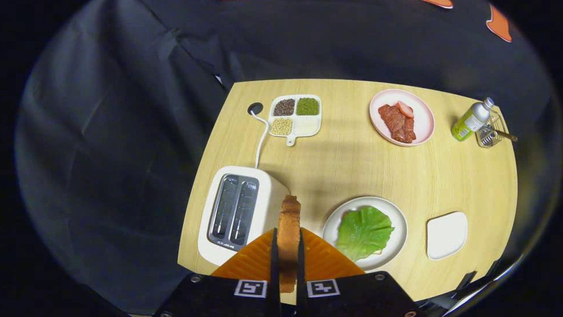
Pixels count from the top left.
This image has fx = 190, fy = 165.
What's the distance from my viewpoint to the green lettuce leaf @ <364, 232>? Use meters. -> I'd estimate 0.359 m.
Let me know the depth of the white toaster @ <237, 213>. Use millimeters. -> Around 318 mm.
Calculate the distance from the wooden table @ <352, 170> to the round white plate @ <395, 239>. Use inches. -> It's about 9.1 in.
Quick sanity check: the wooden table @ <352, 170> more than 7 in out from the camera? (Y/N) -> Y
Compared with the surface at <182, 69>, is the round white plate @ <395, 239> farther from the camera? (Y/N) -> N
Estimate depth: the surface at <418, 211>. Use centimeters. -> Roughly 36.0 cm from the viewpoint.
